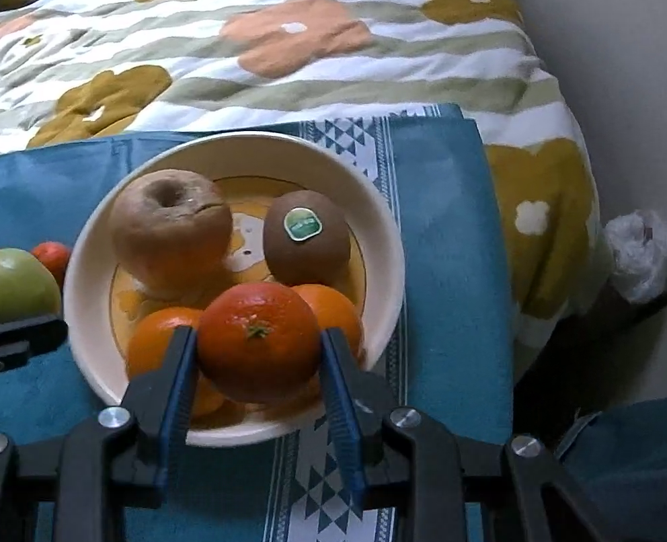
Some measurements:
The real-world distance between pixel (157, 427) and pixel (594, 344) is approximately 73 cm.
In this image, the depth of pixel (157, 427) is roughly 8 cm.
The scene depth at pixel (179, 177) is 22 cm.
Seen from the camera, pixel (362, 401) lies at a depth of 9 cm.
From the camera's viewpoint, the farther of pixel (206, 526) and pixel (594, 344) is pixel (594, 344).
